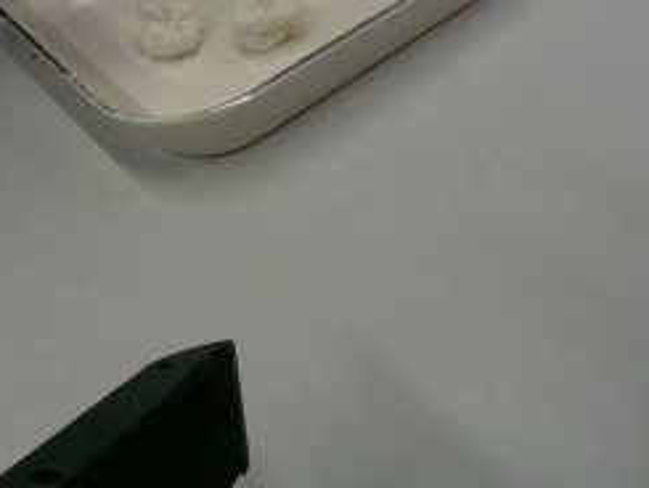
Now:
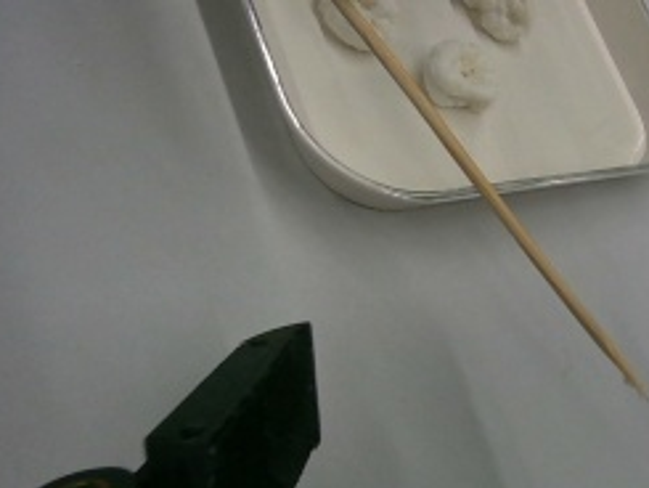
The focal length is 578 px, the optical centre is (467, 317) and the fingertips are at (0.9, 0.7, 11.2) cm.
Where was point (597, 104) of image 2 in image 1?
out of view
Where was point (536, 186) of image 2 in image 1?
[365, 28]
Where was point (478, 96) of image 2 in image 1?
[282, 17]
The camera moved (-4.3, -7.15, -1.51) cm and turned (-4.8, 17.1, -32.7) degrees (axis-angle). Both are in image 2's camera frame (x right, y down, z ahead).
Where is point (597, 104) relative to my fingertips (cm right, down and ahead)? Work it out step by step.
Match in image 1: out of view, so can't triangulate
Estimated depth ~ 20.7 cm
Right of the camera = (x - centre x) * depth / focal length = (597 - 467) * 20.7 / 578 = 4.7 cm
Down from the camera = (y - centre y) * depth / focal length = (104 - 317) * 20.7 / 578 = -7.6 cm
From the fingertips = (right, down, depth) - fingertips = (4.7, -7.6, 20.7) - (0.9, 0.7, 11.2) = (3.8, -8.3, 9.5) cm
Is that point where the fingertips would close? no
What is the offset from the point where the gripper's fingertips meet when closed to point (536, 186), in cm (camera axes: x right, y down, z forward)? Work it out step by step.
Match in image 1: (365, 28)
Lens distortion: small
Corrected for the turn = (365, 28) rotated by (4.8, -17.1, 32.7) degrees = (387, -113)
Parallax in y = -113 - 186 = -299 px
Pixels from centre = -113 - 317 = -430 px
Depth = (focal length * move down - pixels from centre * move ahead) / parallax = (578 * (-7.15) - (-430) * (-1.51)) / (-299) = (-4132.7 - 649.3) / (-299) = -4782 / (-299) = 16.0 cm
Right of the camera = (x - centre x) * depth / focal length = (536 - 467) * 16.0 / 578 = 1.9 cm
Down from the camera = (y - centre y) * depth / focal length = (186 - 317) * 16.0 / 578 = -3.6 cm
From the fingertips = (right, down, depth) - fingertips = (1.9, -3.6, 16.0) - (0.9, 0.7, 11.2) = (1.0, -4.3, 4.8) cm
Is that point where the fingertips would close? no
